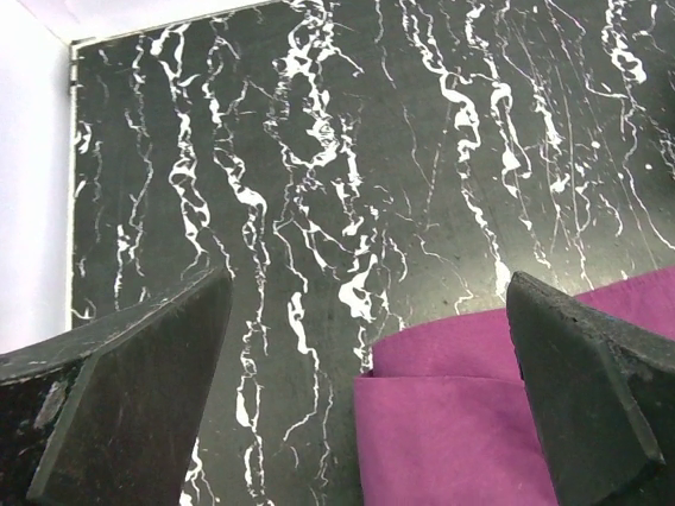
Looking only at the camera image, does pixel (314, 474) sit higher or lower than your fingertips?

lower

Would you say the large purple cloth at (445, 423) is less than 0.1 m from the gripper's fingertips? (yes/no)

no

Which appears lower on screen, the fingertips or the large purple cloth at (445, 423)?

the large purple cloth at (445, 423)

